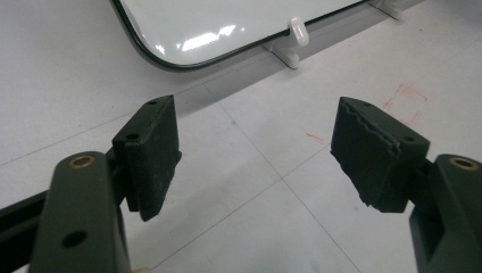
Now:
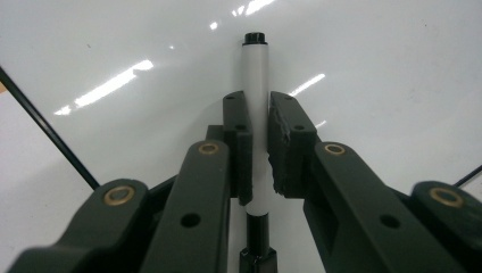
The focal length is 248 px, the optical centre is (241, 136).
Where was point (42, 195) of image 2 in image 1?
out of view
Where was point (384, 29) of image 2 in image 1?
out of view
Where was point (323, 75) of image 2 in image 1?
out of view
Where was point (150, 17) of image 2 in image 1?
out of view
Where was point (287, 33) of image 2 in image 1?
out of view
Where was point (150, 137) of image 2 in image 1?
out of view
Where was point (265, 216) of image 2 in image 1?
out of view
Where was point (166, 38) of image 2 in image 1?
out of view
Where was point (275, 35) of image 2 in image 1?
out of view
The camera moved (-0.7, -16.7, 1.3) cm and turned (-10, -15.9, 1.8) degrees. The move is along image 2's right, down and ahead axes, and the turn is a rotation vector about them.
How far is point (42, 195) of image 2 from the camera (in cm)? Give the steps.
Same point in image 1: out of view, so can't triangulate
Depth ≈ 21.6 cm
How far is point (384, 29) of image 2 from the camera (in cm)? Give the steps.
Same point in image 1: out of view, so can't triangulate
Depth ≈ 11.6 cm
